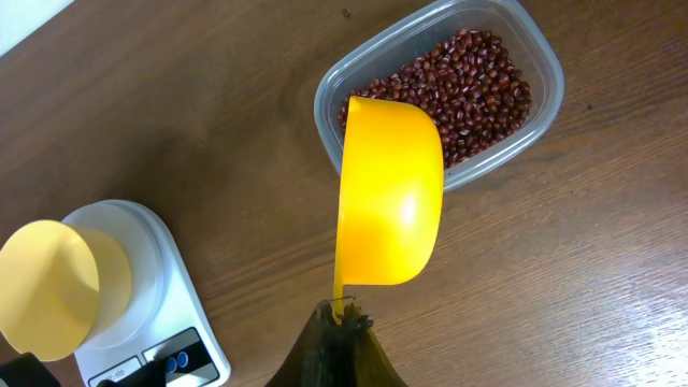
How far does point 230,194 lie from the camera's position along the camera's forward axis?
1.169 feet

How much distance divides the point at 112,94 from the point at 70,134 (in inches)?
2.95

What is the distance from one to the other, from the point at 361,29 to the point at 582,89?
199mm

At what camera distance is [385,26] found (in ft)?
1.081

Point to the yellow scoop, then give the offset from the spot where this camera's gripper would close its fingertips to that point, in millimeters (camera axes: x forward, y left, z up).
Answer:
(388, 194), offset (1, -13, 35)

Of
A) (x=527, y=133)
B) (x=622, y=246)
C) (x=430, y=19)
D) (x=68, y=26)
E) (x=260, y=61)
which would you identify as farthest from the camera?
(x=68, y=26)

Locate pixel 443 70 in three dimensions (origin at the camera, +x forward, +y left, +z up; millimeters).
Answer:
(272, -80, 96)

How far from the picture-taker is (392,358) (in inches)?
12.05

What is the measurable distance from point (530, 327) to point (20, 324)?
446mm

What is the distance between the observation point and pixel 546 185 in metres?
0.286

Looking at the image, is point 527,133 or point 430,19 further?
point 430,19

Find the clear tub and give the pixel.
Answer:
[543, 65]

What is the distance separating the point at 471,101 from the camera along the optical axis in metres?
0.263

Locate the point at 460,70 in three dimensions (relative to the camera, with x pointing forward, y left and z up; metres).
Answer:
(0.269, -0.092, 0.095)

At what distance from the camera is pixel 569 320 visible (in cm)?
27.5

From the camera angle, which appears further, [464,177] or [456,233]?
[456,233]

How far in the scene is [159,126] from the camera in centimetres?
38.5

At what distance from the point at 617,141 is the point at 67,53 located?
0.594 metres

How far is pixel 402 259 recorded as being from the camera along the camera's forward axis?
0.100 m
